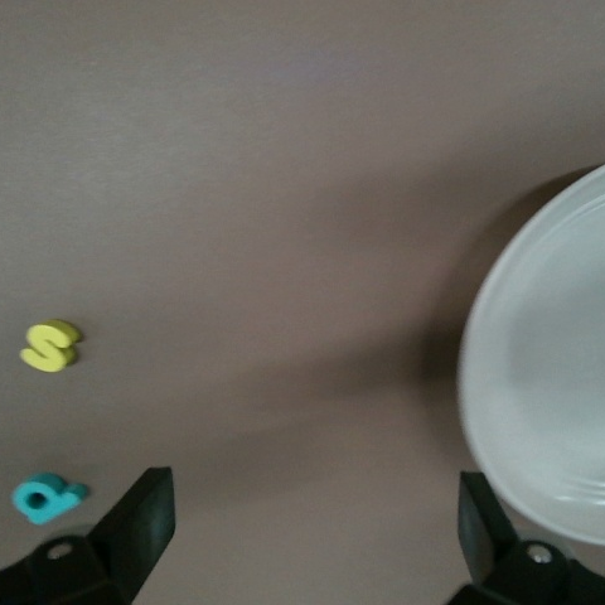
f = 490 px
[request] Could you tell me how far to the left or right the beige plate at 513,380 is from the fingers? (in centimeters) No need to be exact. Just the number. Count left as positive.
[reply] -9
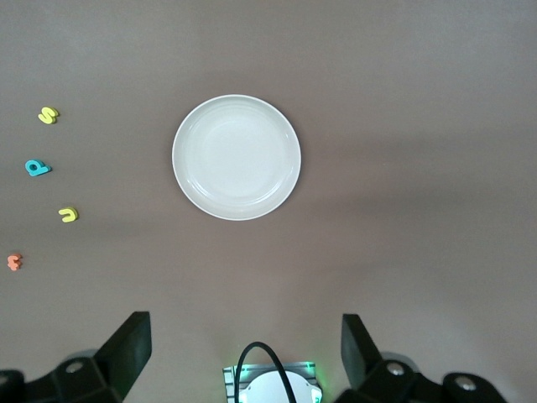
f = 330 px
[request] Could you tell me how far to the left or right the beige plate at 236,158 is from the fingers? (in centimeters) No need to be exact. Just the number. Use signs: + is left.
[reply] 4
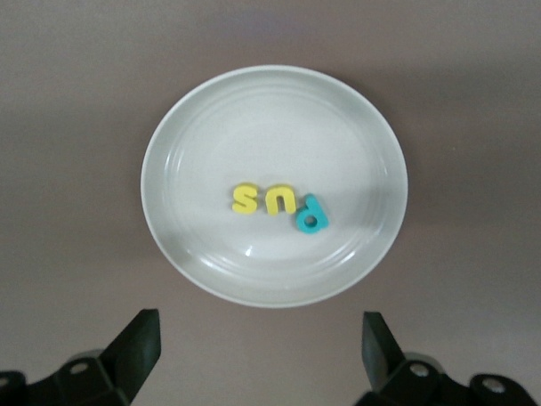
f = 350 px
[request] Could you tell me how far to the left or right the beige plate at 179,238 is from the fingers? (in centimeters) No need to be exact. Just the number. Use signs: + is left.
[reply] 8
